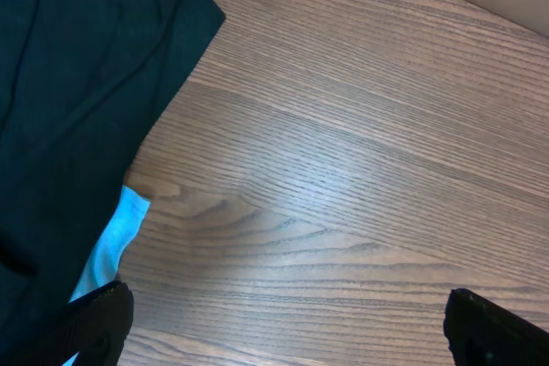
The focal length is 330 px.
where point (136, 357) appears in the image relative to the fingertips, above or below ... below
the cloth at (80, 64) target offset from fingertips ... left 15.8 cm, up 4.5 cm and forward 18.9 cm
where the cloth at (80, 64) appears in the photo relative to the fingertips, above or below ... above
